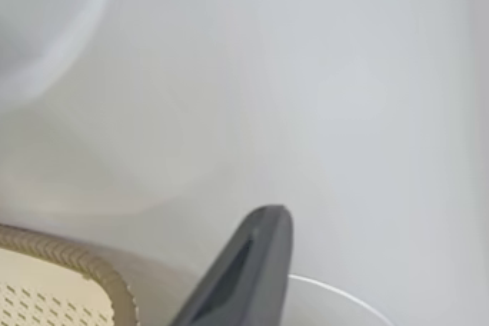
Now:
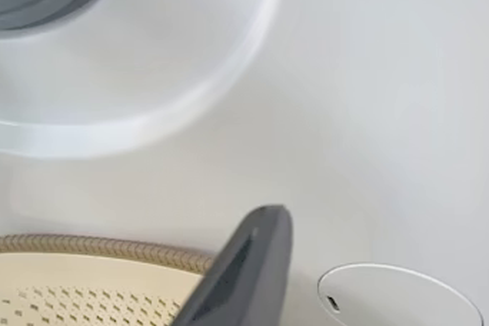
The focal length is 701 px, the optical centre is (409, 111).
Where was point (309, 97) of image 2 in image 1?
[183, 65]
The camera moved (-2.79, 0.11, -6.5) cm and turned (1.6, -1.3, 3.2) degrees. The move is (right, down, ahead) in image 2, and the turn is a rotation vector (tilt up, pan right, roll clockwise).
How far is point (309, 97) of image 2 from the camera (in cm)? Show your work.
In image 1: (183, 65)
Lens distortion: small
Corrected for the turn = (183, 65) rotated by (-1.6, 1.3, -3.2) degrees = (199, 97)
Disparity in x = 199 − 309 = -110 px
Pixels from centre = 199 − 409 = -210 px
Depth = (focal length × move right − pixels from centre × move ahead) ÷ disparity = (701 × (-2.79) − (-210) × (-6.5)) ÷ (-110) = (-1955.79 − 1365) ÷ (-110) = -3320.79 ÷ (-110) = 30.2 cm
